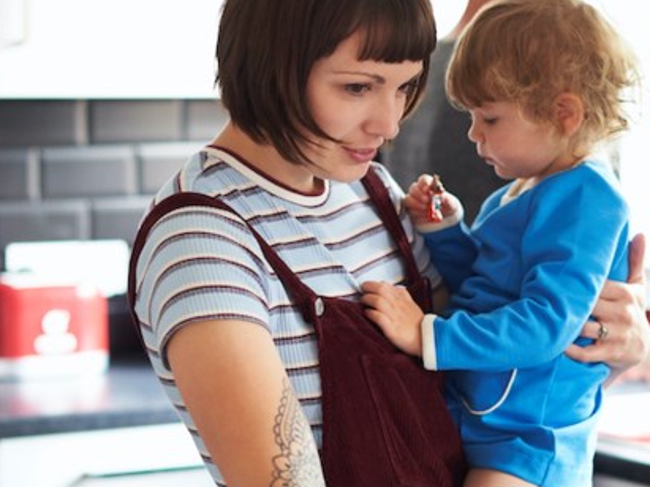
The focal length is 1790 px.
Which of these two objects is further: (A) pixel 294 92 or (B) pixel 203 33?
(B) pixel 203 33

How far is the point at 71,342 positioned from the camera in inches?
146

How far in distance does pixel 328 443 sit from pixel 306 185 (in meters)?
0.24

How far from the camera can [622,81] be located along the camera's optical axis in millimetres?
2045

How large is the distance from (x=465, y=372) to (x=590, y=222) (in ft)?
0.73

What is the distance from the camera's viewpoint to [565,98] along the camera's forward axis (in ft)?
6.69

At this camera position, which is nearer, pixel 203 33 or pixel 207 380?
pixel 207 380

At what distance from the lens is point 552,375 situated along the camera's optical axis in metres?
1.97

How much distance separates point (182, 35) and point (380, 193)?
1848mm

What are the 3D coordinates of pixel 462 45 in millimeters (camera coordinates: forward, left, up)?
(2080, -160, 231)

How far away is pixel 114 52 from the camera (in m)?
3.56

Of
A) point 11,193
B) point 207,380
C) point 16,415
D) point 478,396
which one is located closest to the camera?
point 207,380

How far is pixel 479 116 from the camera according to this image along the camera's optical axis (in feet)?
6.83

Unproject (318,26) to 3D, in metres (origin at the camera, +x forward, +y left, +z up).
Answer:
(1.57, 0.01, 0.19)

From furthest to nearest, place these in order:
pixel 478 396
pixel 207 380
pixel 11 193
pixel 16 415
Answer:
pixel 11 193, pixel 16 415, pixel 478 396, pixel 207 380

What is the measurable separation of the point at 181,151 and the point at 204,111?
0.11m

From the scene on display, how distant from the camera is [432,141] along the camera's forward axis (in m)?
2.75

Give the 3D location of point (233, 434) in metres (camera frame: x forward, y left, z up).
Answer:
(1.46, 0.07, -0.15)

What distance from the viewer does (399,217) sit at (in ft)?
6.07

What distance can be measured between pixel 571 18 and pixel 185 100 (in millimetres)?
2089

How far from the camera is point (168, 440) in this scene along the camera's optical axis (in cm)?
334

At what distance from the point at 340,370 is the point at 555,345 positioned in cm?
35
